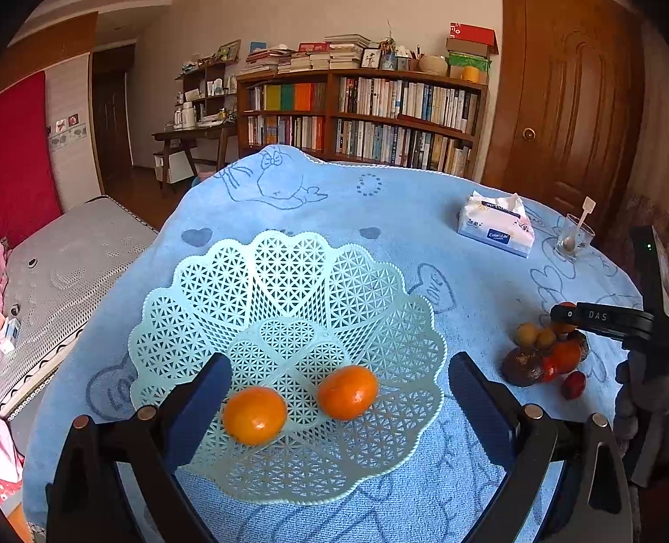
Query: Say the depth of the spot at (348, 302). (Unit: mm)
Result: 246 millimeters
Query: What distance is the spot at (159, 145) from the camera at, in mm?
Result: 3008 millimeters
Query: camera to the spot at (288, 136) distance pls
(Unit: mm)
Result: 1665 millimeters
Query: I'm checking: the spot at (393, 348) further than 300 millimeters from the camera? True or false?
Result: false
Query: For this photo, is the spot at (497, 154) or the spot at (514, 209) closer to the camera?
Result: the spot at (514, 209)
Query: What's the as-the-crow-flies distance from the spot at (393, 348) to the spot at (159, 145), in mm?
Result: 4257 millimeters
